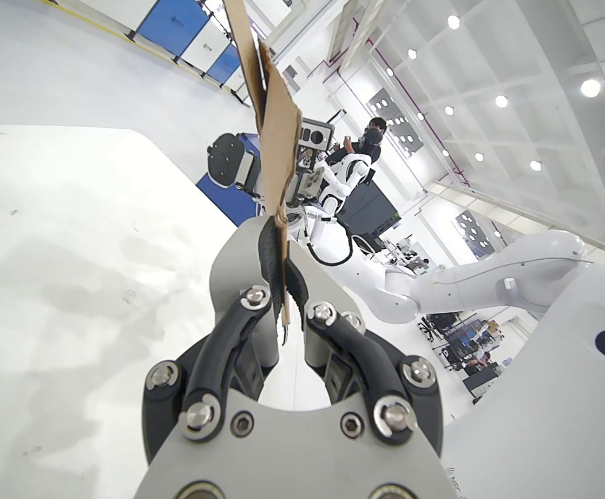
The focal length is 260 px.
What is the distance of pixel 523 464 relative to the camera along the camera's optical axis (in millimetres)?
246

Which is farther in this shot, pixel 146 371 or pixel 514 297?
pixel 514 297

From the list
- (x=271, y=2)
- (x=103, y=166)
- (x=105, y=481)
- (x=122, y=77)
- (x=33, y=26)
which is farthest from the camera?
(x=271, y=2)

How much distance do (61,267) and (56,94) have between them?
2145 mm

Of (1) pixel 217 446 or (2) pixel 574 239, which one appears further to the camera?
(2) pixel 574 239

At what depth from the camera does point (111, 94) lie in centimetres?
212.4

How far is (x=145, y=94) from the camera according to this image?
2.657m

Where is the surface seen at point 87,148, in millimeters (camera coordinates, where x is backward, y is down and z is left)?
(-446, -187, 396)

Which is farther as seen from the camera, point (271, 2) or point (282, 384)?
point (271, 2)

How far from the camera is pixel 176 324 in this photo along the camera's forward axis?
0.373 m

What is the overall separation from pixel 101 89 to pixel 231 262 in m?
2.916

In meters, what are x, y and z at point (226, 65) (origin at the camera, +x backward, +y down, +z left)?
(-4.972, -3.706, 1.528)

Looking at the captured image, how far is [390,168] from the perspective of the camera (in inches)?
256.72

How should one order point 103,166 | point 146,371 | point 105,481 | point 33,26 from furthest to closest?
point 33,26 > point 103,166 > point 146,371 > point 105,481

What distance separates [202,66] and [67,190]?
5569 mm

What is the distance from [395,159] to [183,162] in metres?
5.539

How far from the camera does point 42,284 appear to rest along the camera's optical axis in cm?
26.2

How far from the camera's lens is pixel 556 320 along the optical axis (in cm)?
30.5

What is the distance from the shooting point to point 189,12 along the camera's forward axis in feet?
11.993

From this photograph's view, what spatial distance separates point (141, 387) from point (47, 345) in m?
0.104

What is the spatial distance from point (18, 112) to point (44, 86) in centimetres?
44.0

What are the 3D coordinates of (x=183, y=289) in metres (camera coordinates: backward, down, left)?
(-0.426, 0.067, 0.199)

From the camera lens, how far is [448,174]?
6485 millimetres
